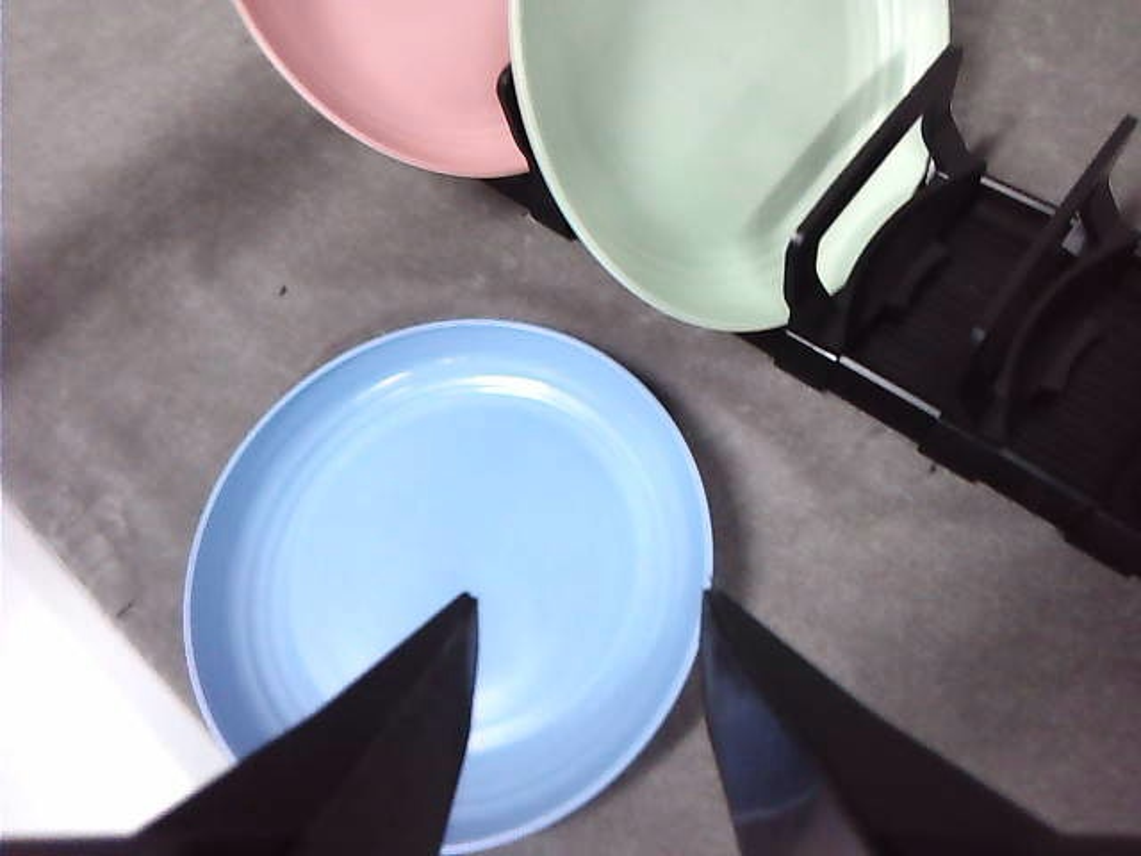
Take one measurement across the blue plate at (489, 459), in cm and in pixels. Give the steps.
Actual size ≈ 19.6 cm
Opposite edges: (229, 465), (685, 676)
Size in the image = sqrt((685 - 229)^2 + (676 - 465)^2) = 502 px
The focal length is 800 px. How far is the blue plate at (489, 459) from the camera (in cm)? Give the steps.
Depth = focal length * actual size / size in the image = 800 * 19.6 / 502 = 31.2 cm
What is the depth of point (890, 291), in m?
0.322
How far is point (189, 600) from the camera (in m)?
0.304
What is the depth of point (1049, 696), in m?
0.272
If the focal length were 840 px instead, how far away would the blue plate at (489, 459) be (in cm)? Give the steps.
Depth = focal length * actual size / size in the image = 840 * 19.6 / 502 = 32.8 cm
